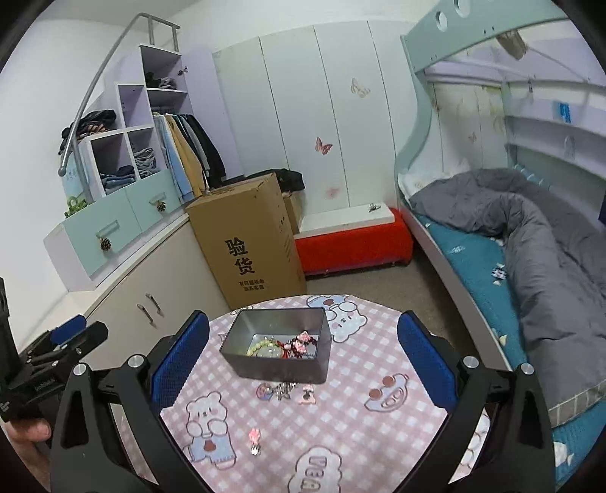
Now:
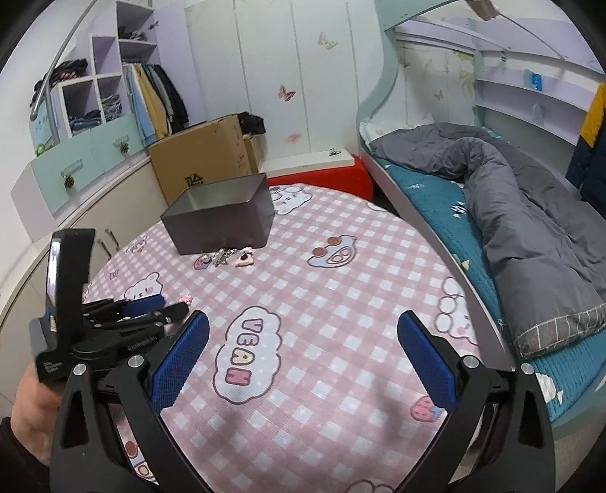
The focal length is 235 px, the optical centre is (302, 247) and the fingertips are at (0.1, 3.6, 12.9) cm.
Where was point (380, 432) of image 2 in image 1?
out of view
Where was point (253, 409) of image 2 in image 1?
out of view
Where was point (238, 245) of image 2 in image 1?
[298, 378]
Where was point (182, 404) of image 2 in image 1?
out of view
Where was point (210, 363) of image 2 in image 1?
[283, 487]
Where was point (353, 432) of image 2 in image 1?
out of view
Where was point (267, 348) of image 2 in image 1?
[331, 480]
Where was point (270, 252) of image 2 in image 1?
[330, 391]
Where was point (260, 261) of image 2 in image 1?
[322, 401]
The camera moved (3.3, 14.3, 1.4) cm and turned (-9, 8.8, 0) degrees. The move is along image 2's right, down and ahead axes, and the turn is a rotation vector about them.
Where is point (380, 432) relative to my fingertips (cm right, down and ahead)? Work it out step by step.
Same point in image 1: out of view, so can't triangulate
Depth by eye ~ 11.6 cm
Right of the camera ~ 5.3 cm
Down from the camera ~ 12.6 cm
Offset = (right, down, depth) - fingertips = (5.3, 12.6, 11.6) - (0.1, 3.6, 12.9) = (5.2, 9.0, -1.3) cm
Would the fingertips close on that exact spot? no
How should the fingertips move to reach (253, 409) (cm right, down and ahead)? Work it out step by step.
Same point in image 1: out of view, so can't triangulate
Depth by eye ~ 14.3 cm
Right of the camera ~ -3.7 cm
Down from the camera ~ 12.2 cm
Offset = (right, down, depth) - fingertips = (-3.7, 12.2, 14.3) - (0.1, 3.6, 12.9) = (-3.8, 8.6, 1.4) cm
Would the fingertips close on that exact spot? no
